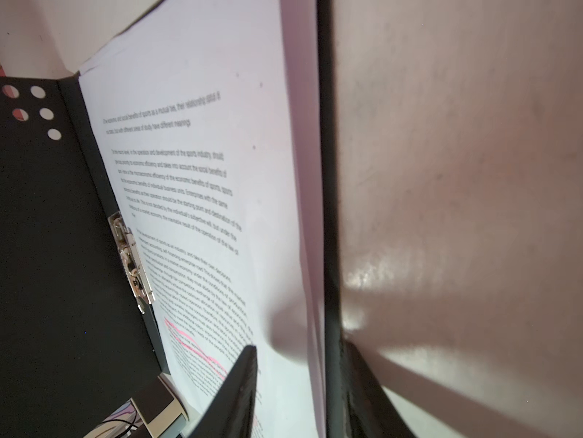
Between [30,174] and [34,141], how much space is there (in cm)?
2.5

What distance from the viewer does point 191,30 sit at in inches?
3.34

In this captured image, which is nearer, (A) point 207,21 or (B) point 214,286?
(A) point 207,21

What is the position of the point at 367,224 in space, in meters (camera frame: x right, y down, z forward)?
(0.023, 0.002, 0.073)

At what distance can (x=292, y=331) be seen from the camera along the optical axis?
0.103m

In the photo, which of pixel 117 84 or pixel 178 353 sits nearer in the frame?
pixel 117 84

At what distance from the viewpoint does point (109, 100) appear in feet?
0.503

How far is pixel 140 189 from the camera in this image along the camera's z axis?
6.48 inches

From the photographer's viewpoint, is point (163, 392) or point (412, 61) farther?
point (163, 392)

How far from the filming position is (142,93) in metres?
0.122

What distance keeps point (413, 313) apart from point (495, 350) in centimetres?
2.0

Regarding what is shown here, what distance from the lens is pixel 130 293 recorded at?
0.262m

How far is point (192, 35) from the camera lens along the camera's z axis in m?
0.085

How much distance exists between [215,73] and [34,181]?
211mm

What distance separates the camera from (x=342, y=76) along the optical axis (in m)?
0.062

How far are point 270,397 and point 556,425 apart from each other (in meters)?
0.116

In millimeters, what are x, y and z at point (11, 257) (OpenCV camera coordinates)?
(-216, 28, 193)

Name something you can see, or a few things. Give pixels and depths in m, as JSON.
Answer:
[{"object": "metal clip", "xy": [131, 261], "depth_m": 0.234}]
